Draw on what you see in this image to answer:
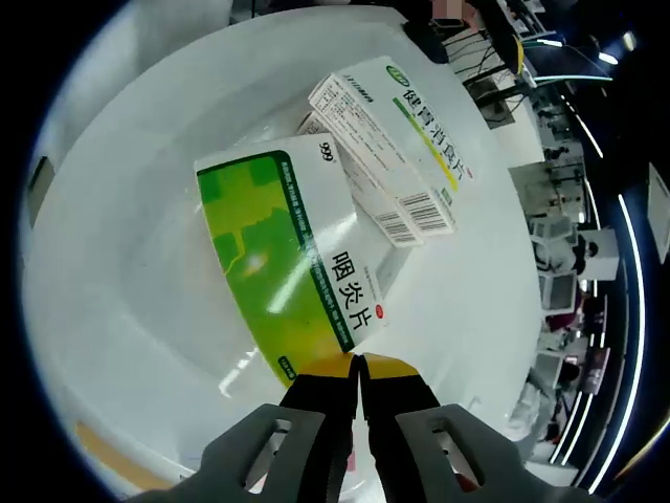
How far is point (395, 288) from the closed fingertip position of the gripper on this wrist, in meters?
0.064

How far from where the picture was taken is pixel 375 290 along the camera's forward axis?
12.4 centimetres

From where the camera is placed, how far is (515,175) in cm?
279.7

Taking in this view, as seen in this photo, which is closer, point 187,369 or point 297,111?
point 187,369

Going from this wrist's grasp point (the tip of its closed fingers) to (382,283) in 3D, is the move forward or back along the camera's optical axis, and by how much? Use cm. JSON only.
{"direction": "forward", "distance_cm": 4.7}

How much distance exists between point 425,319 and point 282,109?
0.721 feet

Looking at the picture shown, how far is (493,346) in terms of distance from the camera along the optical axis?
0.323 m

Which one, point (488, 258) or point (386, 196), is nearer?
point (386, 196)

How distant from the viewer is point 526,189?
121.28 inches

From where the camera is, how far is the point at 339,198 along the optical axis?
111mm

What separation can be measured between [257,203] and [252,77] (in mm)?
117

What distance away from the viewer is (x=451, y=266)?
0.231 m

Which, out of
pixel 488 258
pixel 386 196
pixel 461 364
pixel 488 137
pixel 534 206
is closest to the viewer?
pixel 386 196

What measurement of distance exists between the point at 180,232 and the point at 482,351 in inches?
15.59

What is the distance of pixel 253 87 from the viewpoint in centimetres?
11.3

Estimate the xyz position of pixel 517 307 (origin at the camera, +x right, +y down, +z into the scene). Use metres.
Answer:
(0.375, 0.122, 0.410)

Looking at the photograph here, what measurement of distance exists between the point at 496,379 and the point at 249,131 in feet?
1.877

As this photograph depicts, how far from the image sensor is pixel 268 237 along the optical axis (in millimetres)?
92

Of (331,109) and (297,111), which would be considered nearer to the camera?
(331,109)

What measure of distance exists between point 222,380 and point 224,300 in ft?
0.174

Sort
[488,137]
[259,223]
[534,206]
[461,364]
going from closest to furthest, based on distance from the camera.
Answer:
[259,223]
[461,364]
[488,137]
[534,206]

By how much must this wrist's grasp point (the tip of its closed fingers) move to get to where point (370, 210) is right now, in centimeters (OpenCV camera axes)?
(-0.2, -8.7, 2.5)

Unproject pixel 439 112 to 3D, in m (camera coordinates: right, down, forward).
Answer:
(0.110, -0.191, 0.238)

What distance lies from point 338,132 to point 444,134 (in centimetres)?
7.2

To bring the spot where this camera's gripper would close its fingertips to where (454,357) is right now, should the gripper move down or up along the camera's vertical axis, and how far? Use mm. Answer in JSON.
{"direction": "down", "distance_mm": 74}

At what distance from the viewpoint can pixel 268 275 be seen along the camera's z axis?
9.2 cm

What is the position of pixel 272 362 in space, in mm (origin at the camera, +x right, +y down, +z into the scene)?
(-42, 53, 96)
